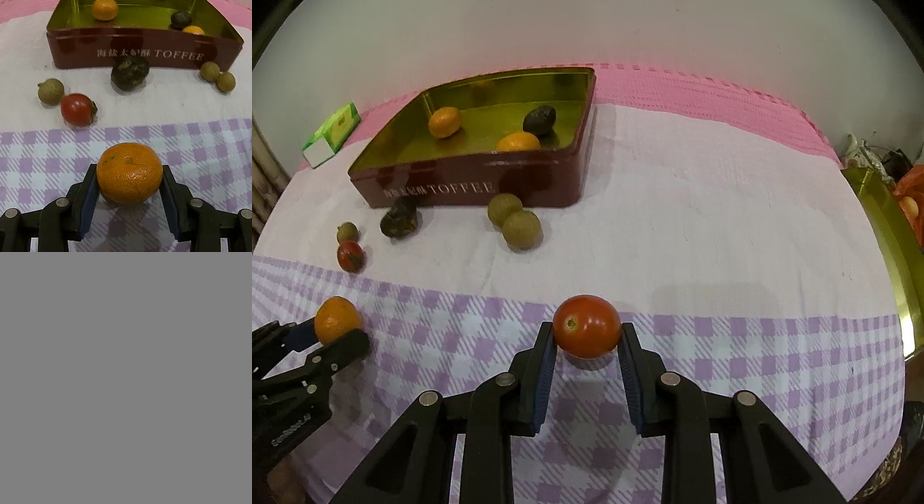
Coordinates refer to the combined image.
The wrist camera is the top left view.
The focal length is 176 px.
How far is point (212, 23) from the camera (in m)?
0.23
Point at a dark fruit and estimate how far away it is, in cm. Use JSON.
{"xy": [130, 73], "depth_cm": 15.4}
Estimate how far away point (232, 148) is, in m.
0.15
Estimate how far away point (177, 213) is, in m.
0.07
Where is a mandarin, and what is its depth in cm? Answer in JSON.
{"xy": [129, 172], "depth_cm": 9.6}
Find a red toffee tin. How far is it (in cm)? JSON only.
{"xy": [145, 53], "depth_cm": 17.7}
